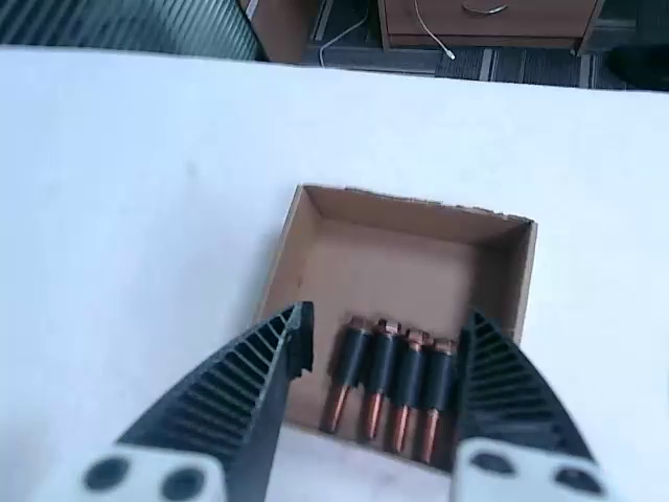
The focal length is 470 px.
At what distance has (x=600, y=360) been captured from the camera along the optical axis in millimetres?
292

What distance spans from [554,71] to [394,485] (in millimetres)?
1166

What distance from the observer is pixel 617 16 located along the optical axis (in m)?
1.18

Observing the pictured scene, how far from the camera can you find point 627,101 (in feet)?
1.16

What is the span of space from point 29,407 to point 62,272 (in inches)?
3.97

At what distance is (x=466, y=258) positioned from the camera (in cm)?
32.5

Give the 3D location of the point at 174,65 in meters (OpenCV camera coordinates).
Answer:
(-0.157, -0.172, 0.438)

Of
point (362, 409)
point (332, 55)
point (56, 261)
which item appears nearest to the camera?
point (362, 409)

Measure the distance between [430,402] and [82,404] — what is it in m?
0.24

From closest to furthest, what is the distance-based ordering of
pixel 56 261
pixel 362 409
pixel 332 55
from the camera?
1. pixel 362 409
2. pixel 56 261
3. pixel 332 55

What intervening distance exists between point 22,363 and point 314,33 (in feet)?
4.06

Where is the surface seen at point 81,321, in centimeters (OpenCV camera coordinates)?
(-19.5, 5.2, 35.1)

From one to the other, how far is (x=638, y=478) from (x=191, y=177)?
1.217ft

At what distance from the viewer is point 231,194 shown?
14.80 inches

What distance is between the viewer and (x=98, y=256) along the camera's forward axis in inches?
14.59

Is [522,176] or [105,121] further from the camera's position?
[105,121]

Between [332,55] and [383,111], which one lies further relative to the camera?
[332,55]

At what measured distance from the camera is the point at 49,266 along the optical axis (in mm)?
376

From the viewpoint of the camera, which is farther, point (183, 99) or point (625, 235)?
point (183, 99)

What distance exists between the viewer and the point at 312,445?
29.7 centimetres

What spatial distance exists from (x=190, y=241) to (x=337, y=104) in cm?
16.4

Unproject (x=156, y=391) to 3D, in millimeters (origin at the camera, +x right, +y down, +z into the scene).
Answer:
(-128, 96, 324)

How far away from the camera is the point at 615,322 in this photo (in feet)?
0.98
